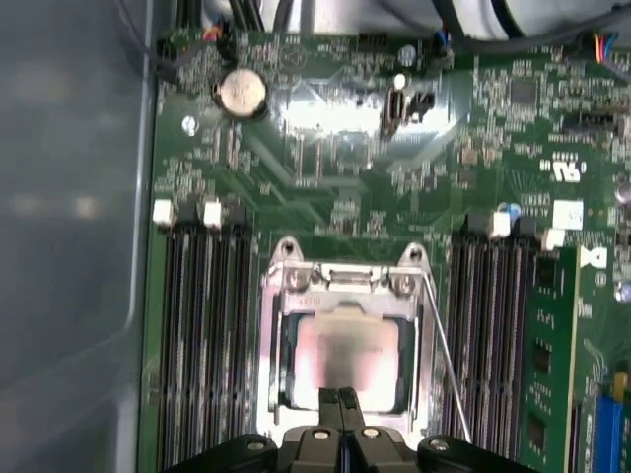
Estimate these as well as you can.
depth diff pixel (474, 401) - pixel (99, 104) ... 3.2 cm
pixel (75, 450) to pixel (474, 401) straight line ... 15.7 cm
pixel (132, 97) camera distance ... 15.9 cm
true distance pixel (102, 412) to pixel (99, 104) ... 11.6 cm
range to pixel (102, 412) ... 15.1 cm
3D distance between pixel (132, 97) and pixel (118, 256) ... 6.6 cm
